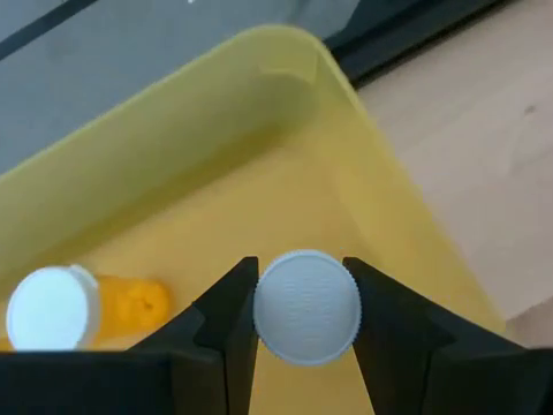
Depth estimate for pixel (187,378), please.
Looks like 4.3 cm.
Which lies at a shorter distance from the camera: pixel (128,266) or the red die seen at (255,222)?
I don't see the red die anywhere in the frame.
Tell me the distance from the viewpoint to pixel (274,126).
Roughly 15.1 cm from the viewpoint.
